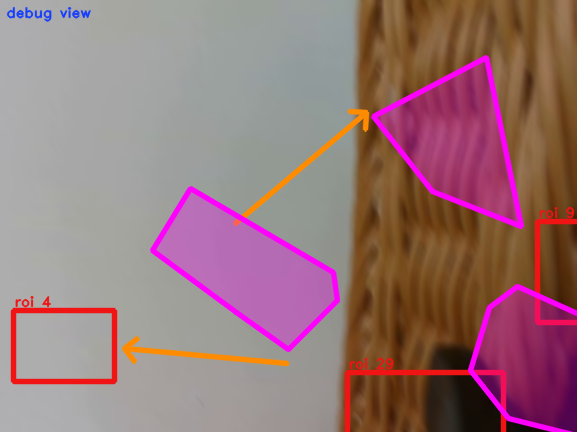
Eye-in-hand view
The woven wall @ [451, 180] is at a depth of 114 millimetres.
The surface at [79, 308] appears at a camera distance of 227 millimetres.
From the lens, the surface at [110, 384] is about 229 millimetres away.
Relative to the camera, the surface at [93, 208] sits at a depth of 235 millimetres.
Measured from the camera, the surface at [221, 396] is 249 millimetres away.
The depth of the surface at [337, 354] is 279 millimetres.
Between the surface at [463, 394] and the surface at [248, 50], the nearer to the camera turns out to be the surface at [463, 394].
